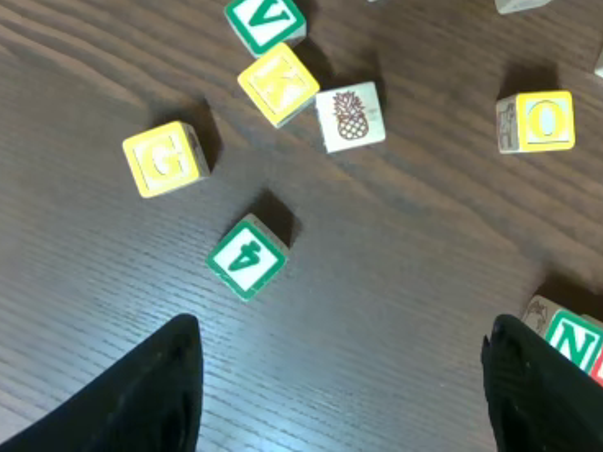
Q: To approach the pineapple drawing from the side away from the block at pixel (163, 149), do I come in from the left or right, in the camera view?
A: right
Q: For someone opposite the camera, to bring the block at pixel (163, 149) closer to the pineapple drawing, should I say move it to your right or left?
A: left
